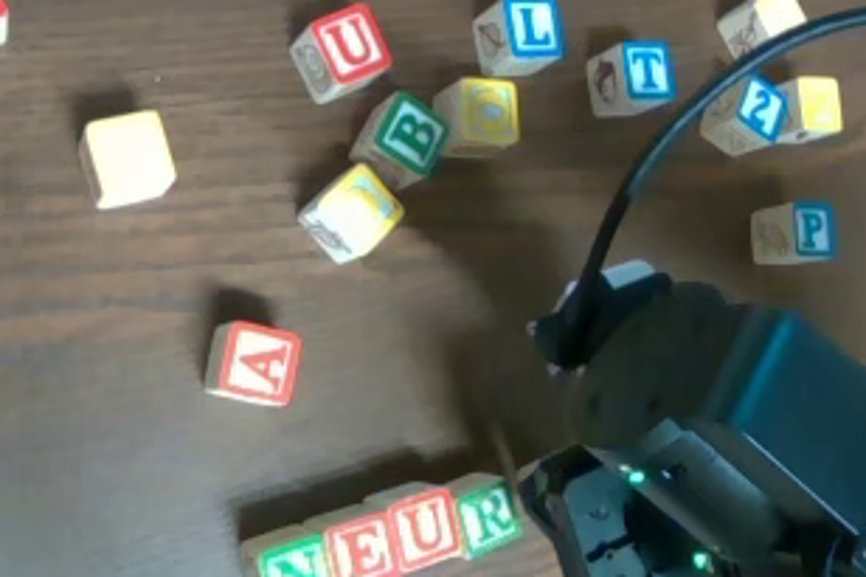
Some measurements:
Input: Which way would you flick the red-lettered cube at x=251, y=372, right or left from the camera's view, to shrink its gap to the yellow cube at x=476, y=105?
Output: Right
Input: After turning the image 90 degrees counterclockwise, is the yellow cube at x=476, y=105 below or above the red-lettered cube at x=251, y=372?
Output: Above
Input: A scan reads the image's pixels row by row starting from the bottom. Which does it reach first, the yellow cube at x=476, y=105 or the red-lettered cube at x=251, y=372?
Output: The red-lettered cube
